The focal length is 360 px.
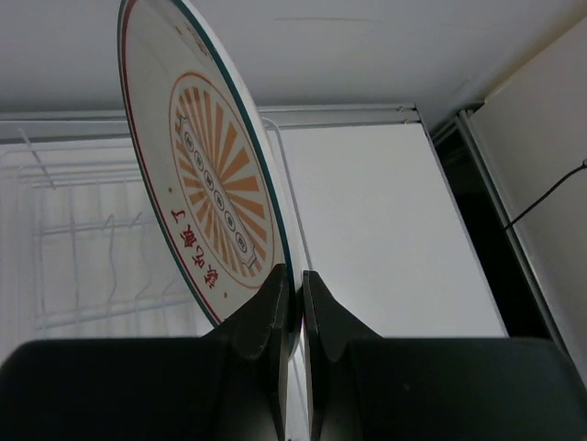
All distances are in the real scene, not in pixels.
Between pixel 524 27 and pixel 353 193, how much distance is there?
1.393 ft

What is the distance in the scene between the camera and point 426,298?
56.7cm

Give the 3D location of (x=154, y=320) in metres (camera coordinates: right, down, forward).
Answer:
(-0.176, 0.115, 0.433)

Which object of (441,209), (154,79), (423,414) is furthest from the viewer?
(441,209)

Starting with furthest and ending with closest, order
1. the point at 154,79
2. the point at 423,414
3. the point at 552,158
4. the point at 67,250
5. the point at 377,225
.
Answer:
the point at 552,158, the point at 377,225, the point at 67,250, the point at 154,79, the point at 423,414

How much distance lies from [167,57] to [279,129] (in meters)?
0.42

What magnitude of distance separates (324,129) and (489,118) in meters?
0.44

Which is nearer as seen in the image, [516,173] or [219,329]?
[219,329]

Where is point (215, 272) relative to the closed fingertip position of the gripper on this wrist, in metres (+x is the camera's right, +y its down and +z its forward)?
(-0.051, 0.009, 0.083)

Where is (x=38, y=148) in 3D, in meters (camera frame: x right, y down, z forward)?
(-0.335, -0.098, 0.457)

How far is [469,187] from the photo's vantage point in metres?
0.87

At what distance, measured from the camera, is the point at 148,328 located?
42.8 cm

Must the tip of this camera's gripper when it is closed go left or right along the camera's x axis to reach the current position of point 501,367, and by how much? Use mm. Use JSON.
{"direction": "right", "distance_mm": 21}

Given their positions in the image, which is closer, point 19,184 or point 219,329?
point 219,329

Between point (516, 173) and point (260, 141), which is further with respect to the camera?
point (516, 173)

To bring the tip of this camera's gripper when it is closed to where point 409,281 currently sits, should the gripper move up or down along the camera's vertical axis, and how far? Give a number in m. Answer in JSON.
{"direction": "down", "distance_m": 0.068}

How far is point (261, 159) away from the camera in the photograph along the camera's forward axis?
123 millimetres

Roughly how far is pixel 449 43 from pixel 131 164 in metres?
0.55

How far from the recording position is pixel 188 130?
0.647 feet

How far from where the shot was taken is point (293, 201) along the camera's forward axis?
55.2cm

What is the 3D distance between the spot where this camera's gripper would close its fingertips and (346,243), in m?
0.41

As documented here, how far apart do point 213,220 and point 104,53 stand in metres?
0.36

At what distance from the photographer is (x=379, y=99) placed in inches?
27.87

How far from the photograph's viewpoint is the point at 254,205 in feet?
0.55

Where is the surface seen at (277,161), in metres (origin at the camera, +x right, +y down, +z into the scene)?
(-0.036, -0.099, 0.566)

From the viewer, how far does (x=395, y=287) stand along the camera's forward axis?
0.56m

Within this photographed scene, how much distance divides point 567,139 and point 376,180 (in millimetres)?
390
